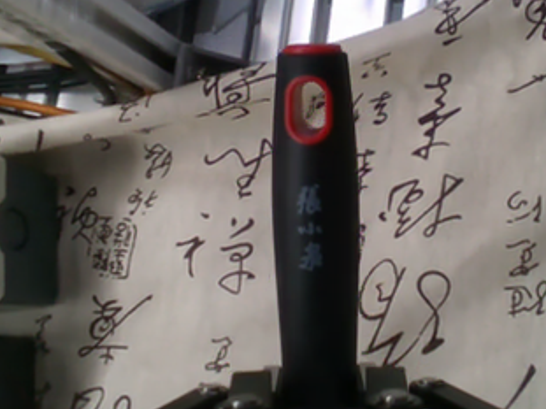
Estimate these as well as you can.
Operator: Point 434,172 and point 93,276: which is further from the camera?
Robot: Point 93,276.
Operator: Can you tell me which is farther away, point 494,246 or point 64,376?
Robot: Point 64,376.
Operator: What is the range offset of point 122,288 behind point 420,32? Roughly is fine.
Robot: 6 cm.
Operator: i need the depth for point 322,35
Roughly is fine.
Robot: 42 cm.
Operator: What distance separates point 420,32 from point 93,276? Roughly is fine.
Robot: 21 cm.
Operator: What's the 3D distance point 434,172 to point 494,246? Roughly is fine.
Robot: 5 cm.
